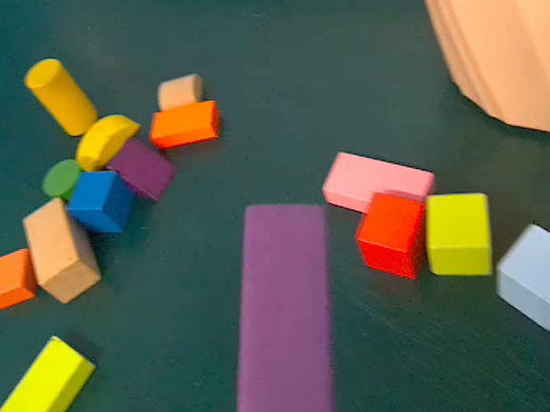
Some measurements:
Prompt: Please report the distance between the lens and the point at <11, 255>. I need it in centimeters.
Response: about 39.8 cm

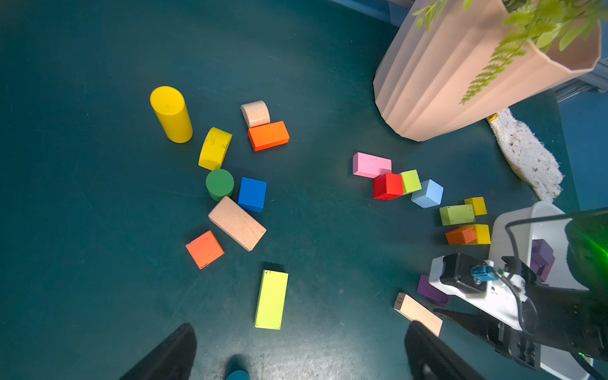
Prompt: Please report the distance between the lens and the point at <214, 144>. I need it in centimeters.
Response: about 25.8 cm

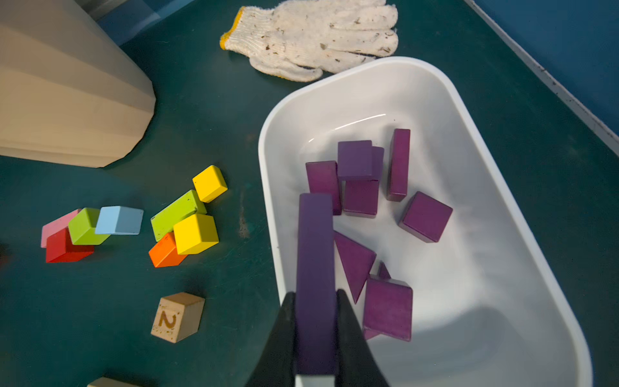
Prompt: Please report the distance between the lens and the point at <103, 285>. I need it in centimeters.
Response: about 26.7 cm

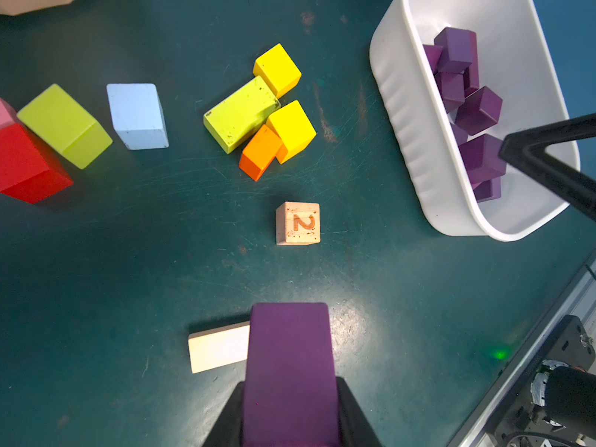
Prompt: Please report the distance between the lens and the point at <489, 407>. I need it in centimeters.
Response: about 27.9 cm

